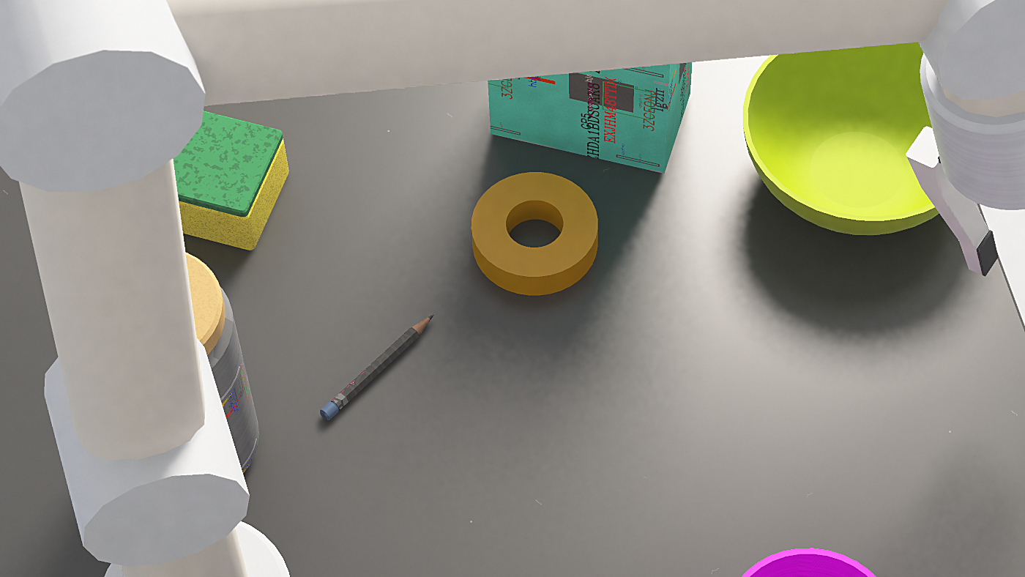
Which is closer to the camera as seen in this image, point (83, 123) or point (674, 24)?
point (83, 123)

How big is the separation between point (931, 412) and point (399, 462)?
28.6 centimetres

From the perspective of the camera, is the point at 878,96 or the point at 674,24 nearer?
the point at 674,24

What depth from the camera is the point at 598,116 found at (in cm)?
133.8

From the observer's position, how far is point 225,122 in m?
1.344

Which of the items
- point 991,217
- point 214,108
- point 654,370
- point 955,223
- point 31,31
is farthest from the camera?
point 991,217

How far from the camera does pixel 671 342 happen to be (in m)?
1.305

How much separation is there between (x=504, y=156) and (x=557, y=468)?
0.676ft

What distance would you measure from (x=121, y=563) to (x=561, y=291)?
0.356 meters

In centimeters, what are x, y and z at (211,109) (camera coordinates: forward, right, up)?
(139.9, -17.6, 10.5)

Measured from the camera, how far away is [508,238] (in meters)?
1.322

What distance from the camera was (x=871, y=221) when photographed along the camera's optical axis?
1.284m

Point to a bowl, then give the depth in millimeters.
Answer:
(841,135), 1373 millimeters

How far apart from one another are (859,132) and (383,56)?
1.897 feet

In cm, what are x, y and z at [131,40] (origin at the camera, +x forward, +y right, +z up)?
(78.4, -12.5, 8.1)

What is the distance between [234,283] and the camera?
1.333m

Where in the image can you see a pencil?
(373, 370)

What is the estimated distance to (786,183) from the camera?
1347 mm

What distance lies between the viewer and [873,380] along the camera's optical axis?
1289 millimetres
